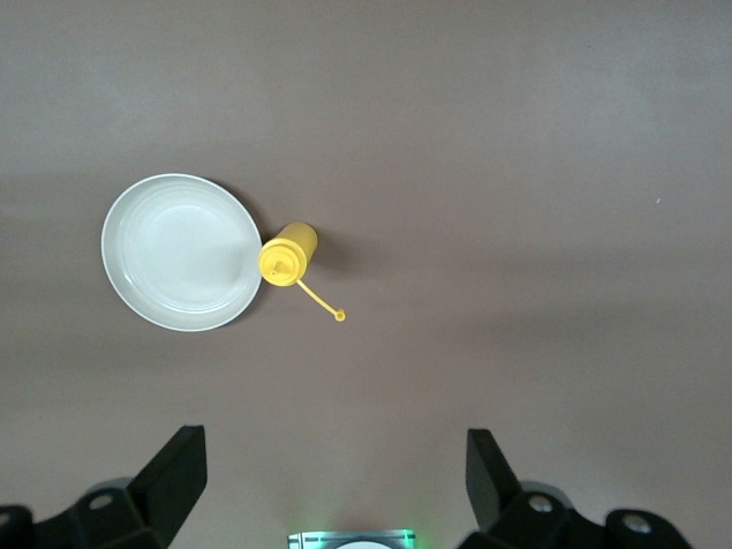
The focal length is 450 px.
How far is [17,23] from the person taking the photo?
19.94 inches

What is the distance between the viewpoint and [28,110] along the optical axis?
1.736 feet

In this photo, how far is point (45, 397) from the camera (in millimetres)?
623

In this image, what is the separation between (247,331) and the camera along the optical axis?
60.0 cm

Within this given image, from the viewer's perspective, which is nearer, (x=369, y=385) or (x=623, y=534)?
(x=623, y=534)

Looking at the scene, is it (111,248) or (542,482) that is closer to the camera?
(111,248)

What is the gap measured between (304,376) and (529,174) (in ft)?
1.30

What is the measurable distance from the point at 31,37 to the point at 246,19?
0.25m

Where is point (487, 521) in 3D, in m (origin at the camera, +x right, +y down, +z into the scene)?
(0.032, 0.066, 0.118)

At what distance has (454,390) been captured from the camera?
622 millimetres

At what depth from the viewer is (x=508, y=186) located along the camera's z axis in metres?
0.55

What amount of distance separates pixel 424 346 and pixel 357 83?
34.4cm

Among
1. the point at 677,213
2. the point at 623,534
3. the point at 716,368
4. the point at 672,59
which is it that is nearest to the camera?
the point at 623,534

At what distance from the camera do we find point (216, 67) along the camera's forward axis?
518mm

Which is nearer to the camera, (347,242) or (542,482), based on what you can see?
(347,242)

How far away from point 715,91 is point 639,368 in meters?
0.36

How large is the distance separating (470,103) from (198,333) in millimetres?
457

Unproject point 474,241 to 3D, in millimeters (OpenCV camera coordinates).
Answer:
(138, -42, 569)

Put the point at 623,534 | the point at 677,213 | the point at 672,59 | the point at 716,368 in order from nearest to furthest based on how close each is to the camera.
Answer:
the point at 623,534 < the point at 672,59 < the point at 677,213 < the point at 716,368

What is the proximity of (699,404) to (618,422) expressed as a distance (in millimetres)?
117

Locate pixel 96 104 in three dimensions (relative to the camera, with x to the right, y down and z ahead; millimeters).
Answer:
(-320, -202, 528)

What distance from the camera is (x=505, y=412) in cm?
63.1

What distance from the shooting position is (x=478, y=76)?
0.52 metres
